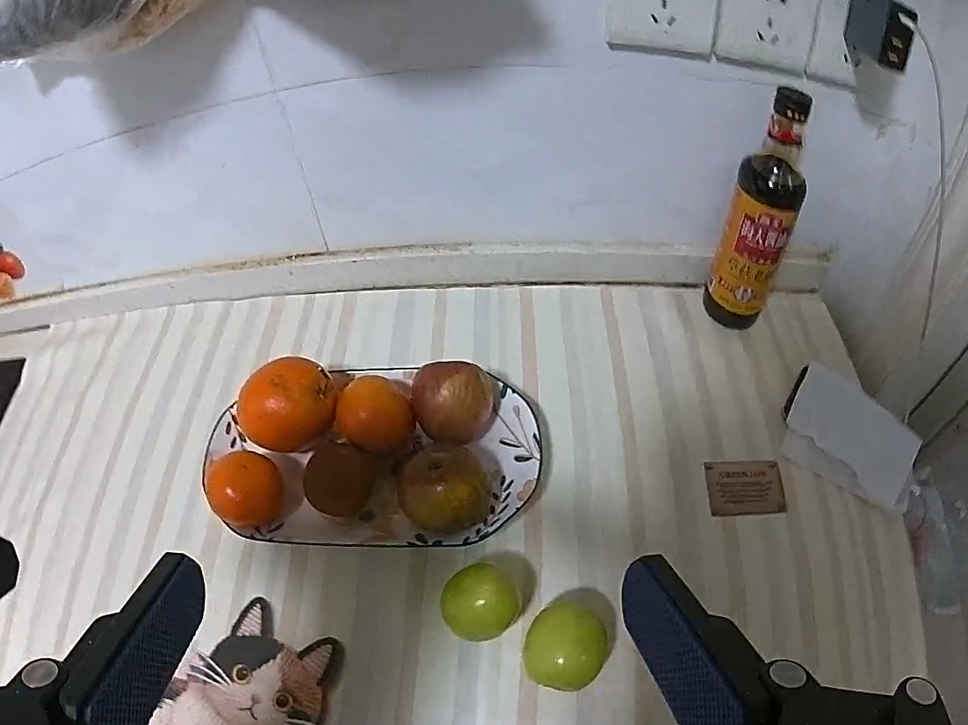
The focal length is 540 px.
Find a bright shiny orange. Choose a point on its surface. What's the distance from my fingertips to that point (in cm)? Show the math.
Where the fingertips would meet: pixel (415, 557), depth ≈ 12.9 cm
Bright shiny orange: pixel (285, 407), depth ≈ 39.5 cm
Ahead = object depth - fingertip depth = 39.5 - 12.9 = 26.6 cm
Right of the fingertips ≈ -9.4 cm
Down from the fingertips ≈ -3.7 cm
Distance = sqrt(ahead^2 + right^2 + down^2) = sqrt(26.6^2 + (-9.4)^2 + (-3.7)^2) = 28.5 cm
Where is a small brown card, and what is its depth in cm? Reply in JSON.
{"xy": [739, 486], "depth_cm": 38.0}
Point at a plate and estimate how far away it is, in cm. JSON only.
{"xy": [509, 450], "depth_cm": 41.6}
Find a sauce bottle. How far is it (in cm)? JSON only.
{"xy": [768, 197], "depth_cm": 34.2}
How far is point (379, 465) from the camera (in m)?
0.426
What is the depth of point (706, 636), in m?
0.077
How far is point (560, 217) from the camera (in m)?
0.471
